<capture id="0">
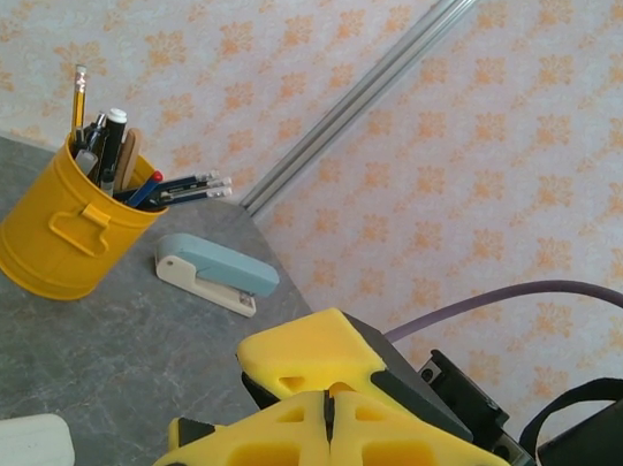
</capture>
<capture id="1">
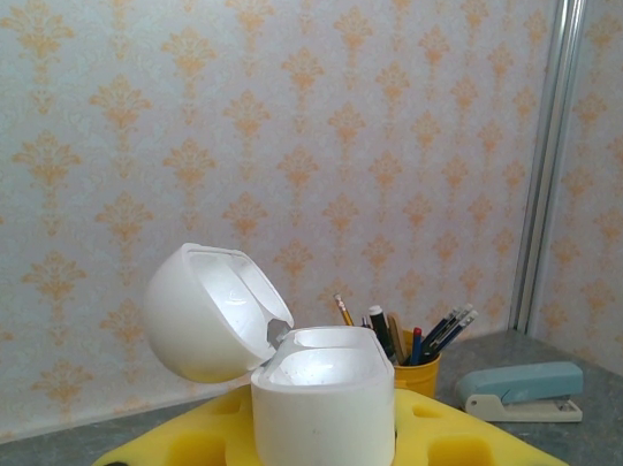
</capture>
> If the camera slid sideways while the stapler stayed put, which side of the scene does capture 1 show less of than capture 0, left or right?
Right
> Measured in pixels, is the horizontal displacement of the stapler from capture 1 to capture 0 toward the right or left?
Left
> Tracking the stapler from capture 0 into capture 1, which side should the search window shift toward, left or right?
Right
